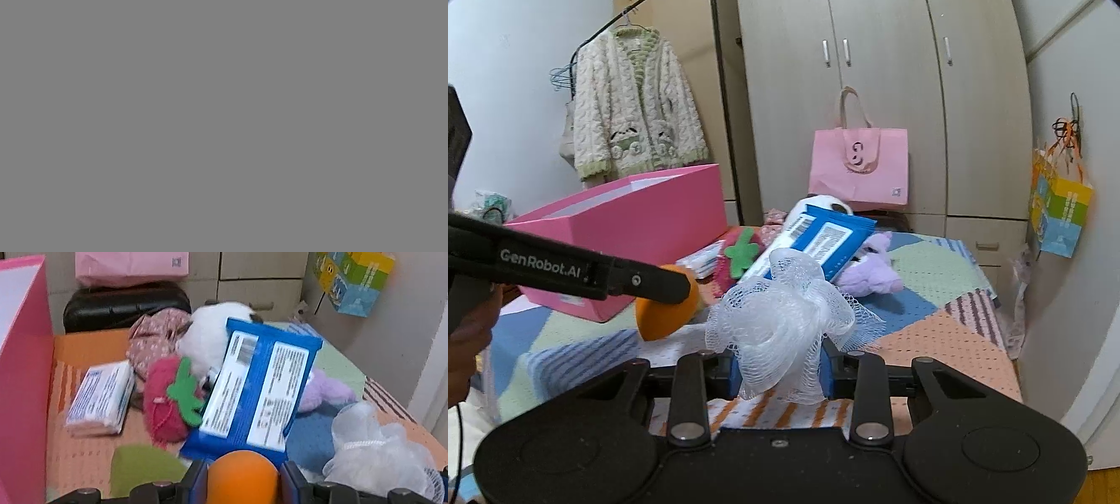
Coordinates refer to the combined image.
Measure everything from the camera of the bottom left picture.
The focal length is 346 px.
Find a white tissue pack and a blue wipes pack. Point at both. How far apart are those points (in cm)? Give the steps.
White tissue pack: at (101, 399), depth ≈ 25.5 cm
Blue wipes pack: at (260, 385), depth ≈ 26.5 cm
Difference in the image plane ≈ 12.5 cm
Depth difference = 26.5 − 25.5 = 1.0 cm
Total distance = √(difference in the image plane² + depth difference²) = √(12.5² + 1.0²) = 12.5 cm
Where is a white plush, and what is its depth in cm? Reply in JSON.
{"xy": [210, 325], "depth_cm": 30.3}
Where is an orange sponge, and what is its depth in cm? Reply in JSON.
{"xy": [249, 501], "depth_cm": 14.8}
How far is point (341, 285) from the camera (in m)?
0.864
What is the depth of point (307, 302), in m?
1.270
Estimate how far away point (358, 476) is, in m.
0.170
